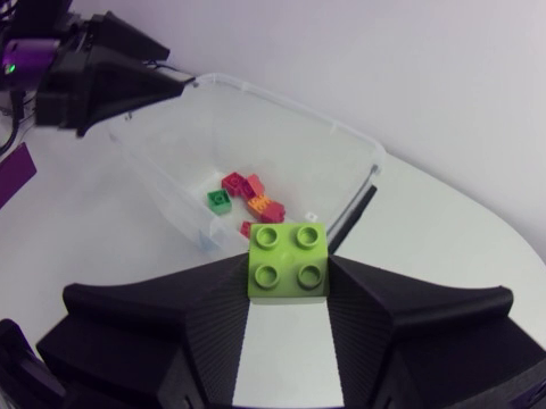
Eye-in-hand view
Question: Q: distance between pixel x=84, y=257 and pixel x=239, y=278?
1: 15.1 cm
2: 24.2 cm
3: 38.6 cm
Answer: 3

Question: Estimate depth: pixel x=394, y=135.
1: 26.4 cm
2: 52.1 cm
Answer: 2

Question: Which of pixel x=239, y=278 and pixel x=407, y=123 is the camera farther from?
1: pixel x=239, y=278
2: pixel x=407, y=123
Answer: 2

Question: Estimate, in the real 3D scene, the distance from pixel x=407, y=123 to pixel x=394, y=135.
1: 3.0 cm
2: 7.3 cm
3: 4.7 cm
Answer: 3

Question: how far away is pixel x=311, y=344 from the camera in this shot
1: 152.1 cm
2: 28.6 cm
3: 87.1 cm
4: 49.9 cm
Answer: 2

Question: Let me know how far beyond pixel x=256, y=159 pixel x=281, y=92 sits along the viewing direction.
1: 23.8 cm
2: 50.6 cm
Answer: 1

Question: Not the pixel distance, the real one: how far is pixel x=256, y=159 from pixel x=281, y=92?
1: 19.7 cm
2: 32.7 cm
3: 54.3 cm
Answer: 2

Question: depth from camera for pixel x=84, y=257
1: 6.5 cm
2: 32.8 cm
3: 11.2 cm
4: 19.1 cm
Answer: 2

